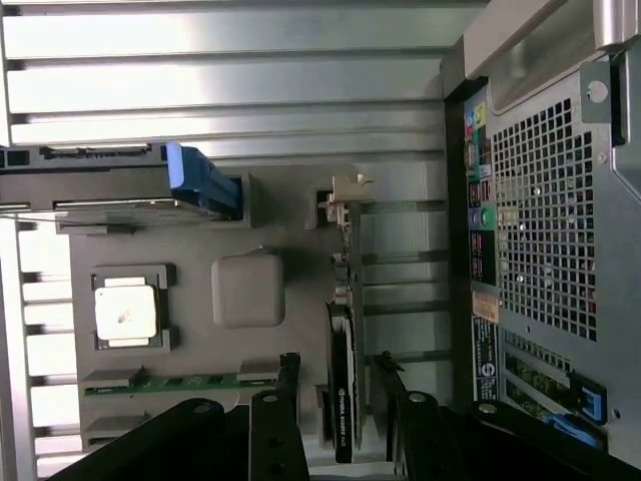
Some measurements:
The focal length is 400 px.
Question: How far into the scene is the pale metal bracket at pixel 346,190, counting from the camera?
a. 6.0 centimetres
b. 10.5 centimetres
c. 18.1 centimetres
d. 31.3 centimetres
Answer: c.

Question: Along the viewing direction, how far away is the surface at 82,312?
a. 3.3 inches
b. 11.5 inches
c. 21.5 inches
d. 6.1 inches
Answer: b.

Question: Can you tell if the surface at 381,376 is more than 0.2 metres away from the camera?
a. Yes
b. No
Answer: b.

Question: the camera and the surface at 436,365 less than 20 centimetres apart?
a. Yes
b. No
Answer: b.

